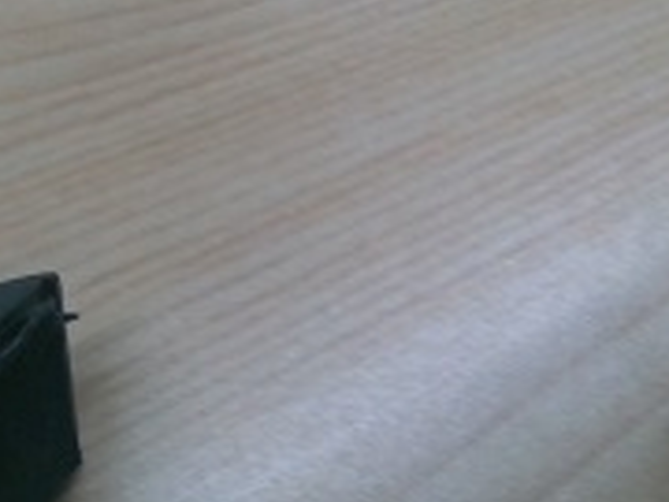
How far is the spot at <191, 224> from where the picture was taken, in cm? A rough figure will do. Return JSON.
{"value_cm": 11}
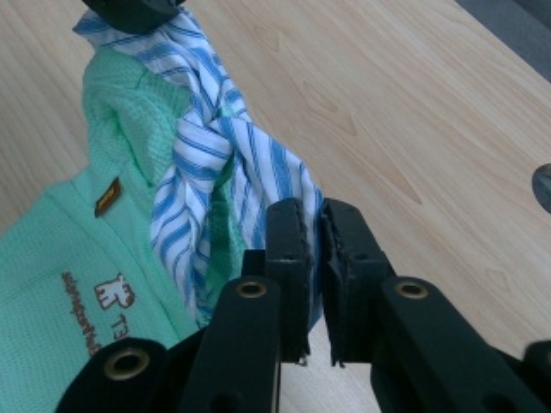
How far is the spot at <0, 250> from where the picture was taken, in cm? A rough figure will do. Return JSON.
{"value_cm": 23}
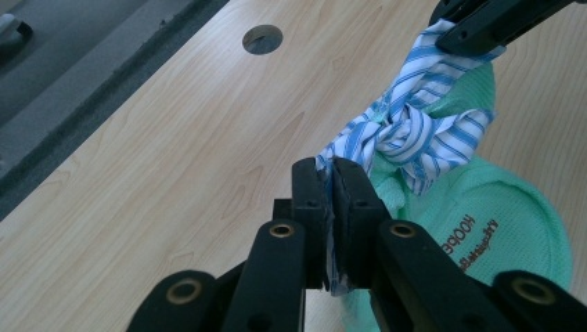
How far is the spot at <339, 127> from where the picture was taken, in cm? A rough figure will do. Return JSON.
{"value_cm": 29}
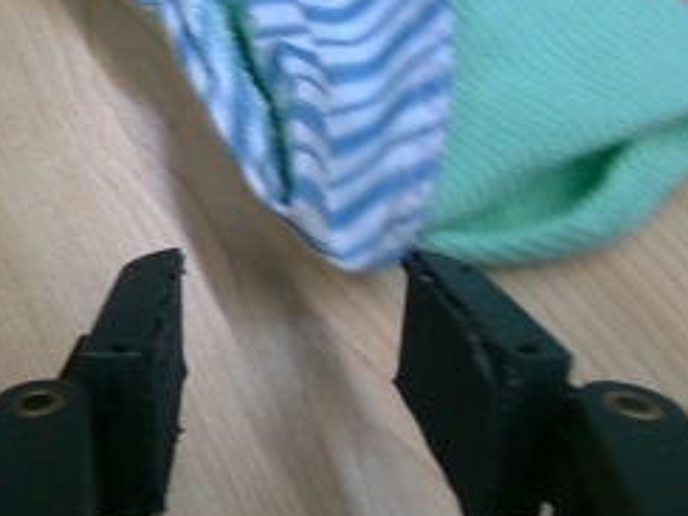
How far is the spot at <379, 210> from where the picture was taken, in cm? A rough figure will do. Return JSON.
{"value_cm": 11}
